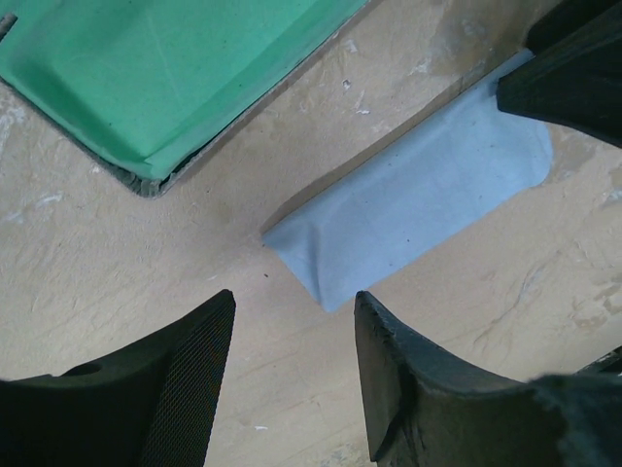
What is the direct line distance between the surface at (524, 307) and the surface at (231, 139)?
20.6 cm.

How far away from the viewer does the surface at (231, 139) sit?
15.4 cm.

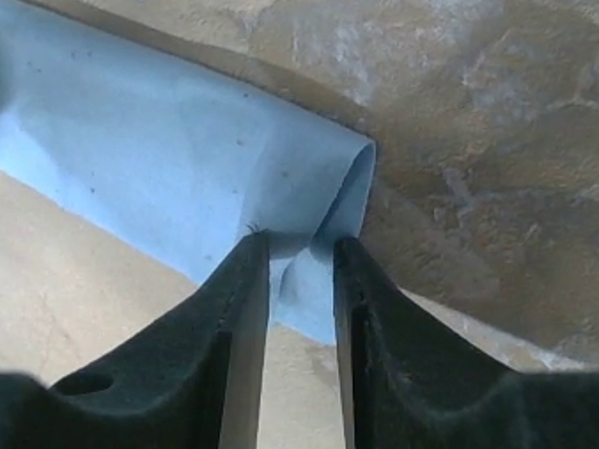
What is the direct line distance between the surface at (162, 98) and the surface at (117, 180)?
3.6 cm.

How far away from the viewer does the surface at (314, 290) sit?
16.0 cm.

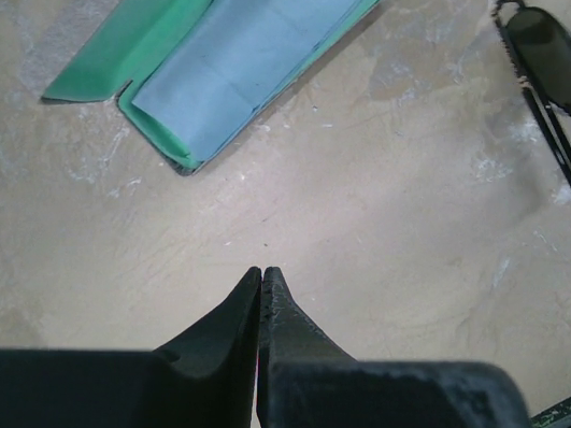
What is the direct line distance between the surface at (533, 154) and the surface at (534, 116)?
2.3 cm.

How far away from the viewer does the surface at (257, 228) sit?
28.4 cm.

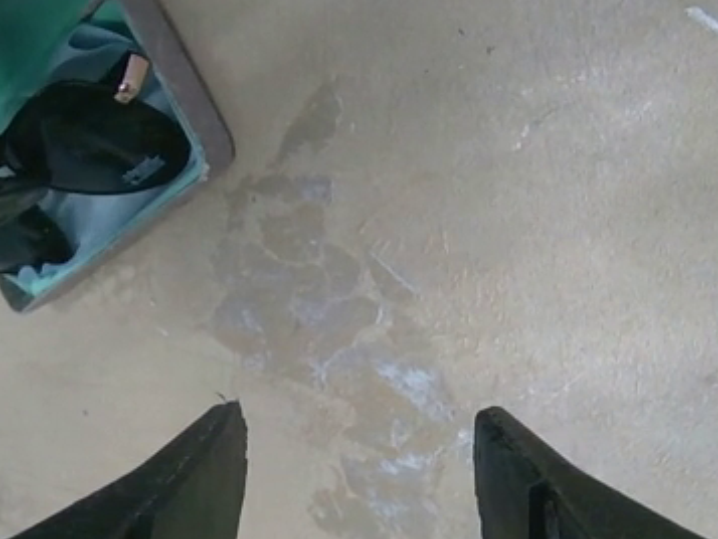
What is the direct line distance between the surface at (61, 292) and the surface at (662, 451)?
26.9 cm.

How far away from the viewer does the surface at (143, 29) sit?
26.3 cm.

